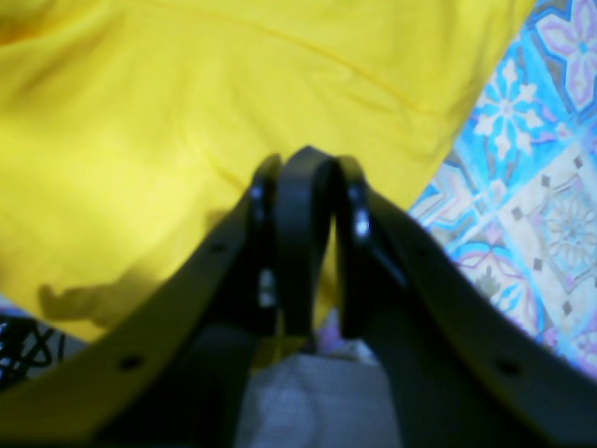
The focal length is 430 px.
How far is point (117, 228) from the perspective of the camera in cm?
17.3

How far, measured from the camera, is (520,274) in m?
0.246

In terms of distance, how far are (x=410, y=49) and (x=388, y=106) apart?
39mm

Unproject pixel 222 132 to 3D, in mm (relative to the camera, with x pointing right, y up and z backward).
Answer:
(-34, 42, -194)

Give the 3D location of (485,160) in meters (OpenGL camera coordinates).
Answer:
(0.111, 0.038, -0.247)

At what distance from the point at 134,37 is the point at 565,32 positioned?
278mm

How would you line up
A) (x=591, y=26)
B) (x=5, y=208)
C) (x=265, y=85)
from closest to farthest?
1. (x=5, y=208)
2. (x=265, y=85)
3. (x=591, y=26)

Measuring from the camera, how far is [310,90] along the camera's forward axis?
0.212 metres

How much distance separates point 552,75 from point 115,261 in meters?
0.286

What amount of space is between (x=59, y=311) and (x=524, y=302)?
0.770 ft

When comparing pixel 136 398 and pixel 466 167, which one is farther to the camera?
pixel 466 167

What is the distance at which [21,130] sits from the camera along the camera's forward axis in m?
0.165

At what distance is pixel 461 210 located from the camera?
23.7 cm

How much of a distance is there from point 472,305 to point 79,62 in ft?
0.579

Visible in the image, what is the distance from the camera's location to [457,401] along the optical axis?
0.199 feet

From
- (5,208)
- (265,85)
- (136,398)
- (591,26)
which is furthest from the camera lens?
(591,26)

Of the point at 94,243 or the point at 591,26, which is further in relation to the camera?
the point at 591,26

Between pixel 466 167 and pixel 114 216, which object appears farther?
pixel 466 167

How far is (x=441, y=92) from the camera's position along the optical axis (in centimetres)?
24.0

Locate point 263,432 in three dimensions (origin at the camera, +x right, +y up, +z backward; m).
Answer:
(-0.015, -0.088, -0.186)

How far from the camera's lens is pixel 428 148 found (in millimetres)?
232

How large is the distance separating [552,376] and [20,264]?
17.0cm

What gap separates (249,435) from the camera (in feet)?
0.602
